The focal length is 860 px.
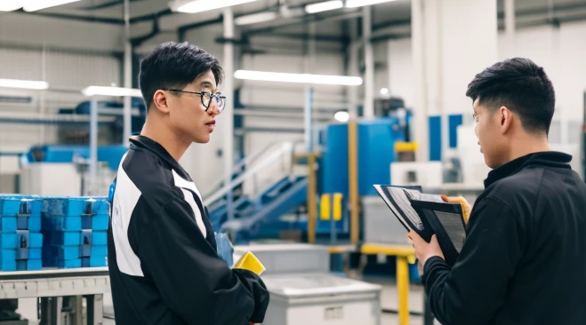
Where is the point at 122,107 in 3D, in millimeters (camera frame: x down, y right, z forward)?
(-576, -1797, 9034)

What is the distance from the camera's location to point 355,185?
9921 mm

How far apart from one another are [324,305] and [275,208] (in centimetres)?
781

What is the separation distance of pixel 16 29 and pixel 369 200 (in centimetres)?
375

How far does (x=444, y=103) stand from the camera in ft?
27.7

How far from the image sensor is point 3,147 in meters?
7.49

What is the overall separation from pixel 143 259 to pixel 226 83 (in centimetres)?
1264

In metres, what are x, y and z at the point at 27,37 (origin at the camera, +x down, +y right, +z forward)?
(-1.09, -2.32, 7.49)

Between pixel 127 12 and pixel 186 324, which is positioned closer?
pixel 186 324

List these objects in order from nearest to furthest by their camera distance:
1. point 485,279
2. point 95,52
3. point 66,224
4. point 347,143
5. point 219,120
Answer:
point 485,279 < point 66,224 < point 95,52 < point 347,143 < point 219,120

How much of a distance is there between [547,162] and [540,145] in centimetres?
6

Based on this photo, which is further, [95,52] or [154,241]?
[95,52]

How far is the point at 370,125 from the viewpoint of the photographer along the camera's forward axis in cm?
1197

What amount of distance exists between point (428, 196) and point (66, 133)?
6.85 m

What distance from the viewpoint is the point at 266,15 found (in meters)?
14.4

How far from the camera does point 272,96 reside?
18.6 meters

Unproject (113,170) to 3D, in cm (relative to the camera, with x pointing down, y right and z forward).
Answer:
(9, -224, 1072)

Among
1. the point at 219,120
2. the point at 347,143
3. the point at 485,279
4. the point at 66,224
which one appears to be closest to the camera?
the point at 485,279

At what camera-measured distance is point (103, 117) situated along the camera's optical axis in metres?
9.02

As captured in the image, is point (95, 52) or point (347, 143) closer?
point (95, 52)

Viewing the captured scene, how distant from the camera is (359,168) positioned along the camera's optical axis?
39.6 ft

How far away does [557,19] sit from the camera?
16.1 metres

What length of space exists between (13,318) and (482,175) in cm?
431
